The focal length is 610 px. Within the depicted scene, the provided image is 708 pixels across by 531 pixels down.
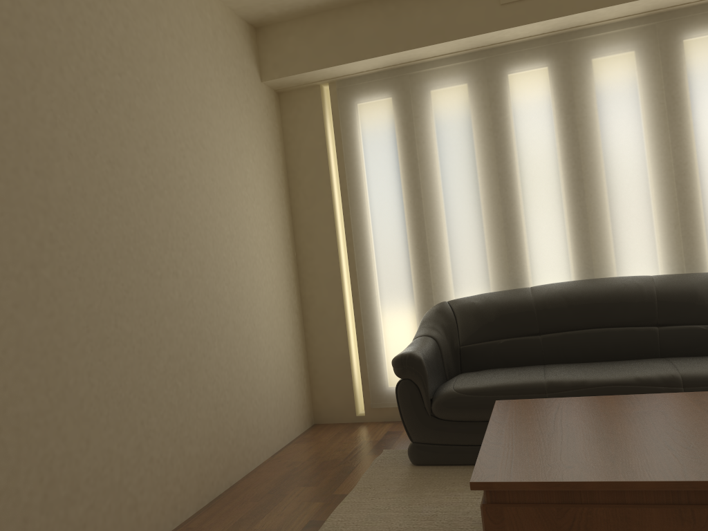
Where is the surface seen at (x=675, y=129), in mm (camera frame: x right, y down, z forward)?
(2076, -878, 3963)

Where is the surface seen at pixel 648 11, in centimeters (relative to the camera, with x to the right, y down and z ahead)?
(190, -164, 395)

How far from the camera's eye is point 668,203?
3985 mm

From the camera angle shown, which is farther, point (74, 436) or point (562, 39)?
point (562, 39)

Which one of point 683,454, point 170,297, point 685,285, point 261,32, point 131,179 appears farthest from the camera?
point 261,32

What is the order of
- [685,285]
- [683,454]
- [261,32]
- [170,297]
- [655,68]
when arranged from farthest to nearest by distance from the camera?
[261,32], [655,68], [685,285], [170,297], [683,454]

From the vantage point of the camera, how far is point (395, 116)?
14.8 feet

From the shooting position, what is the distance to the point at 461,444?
3392 millimetres

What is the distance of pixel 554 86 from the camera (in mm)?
4177

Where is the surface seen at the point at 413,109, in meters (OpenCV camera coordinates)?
(0.44, -1.13, 4.46)

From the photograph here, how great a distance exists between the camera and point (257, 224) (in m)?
4.19

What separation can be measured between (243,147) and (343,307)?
55.5 inches

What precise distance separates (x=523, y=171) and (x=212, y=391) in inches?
99.4

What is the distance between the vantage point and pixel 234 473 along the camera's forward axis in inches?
140

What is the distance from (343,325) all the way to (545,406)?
2272 millimetres

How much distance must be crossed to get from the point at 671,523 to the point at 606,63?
3.27 meters

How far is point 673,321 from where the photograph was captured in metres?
3.60

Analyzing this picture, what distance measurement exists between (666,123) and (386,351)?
2447mm

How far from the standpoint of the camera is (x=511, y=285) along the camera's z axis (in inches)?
169

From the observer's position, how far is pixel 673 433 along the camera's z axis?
204cm

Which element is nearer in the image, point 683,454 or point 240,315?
point 683,454

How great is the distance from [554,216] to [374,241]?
4.23ft

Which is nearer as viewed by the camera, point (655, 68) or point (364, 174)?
point (655, 68)
